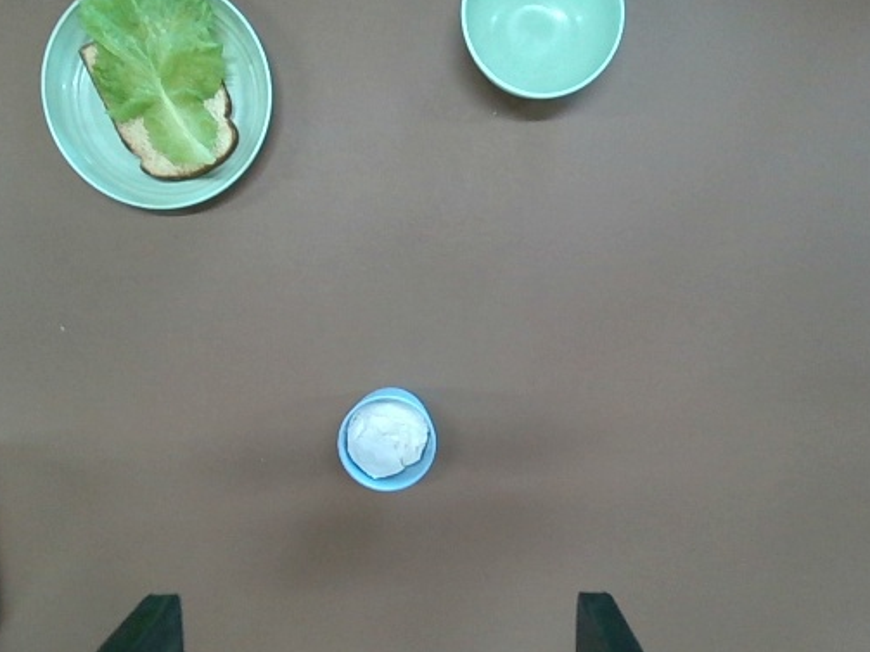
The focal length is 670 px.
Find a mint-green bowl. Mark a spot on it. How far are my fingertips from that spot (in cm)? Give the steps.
Where the fingertips would meet: at (382, 608), depth: about 16.4 cm
Mint-green bowl: at (542, 14), depth: about 57.7 cm
Forward = object depth - fingertip depth = 57.7 - 16.4 = 41.3 cm
Right of the fingertips: about 11.3 cm
Down from the fingertips: about -35.7 cm
Straight-line distance = sqrt(forward^2 + right^2 + down^2) = sqrt(41.3^2 + 11.3^2 + (-35.7)^2) = 55.7 cm
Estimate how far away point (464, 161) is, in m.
0.610
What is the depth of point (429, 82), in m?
0.601
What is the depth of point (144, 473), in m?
0.645
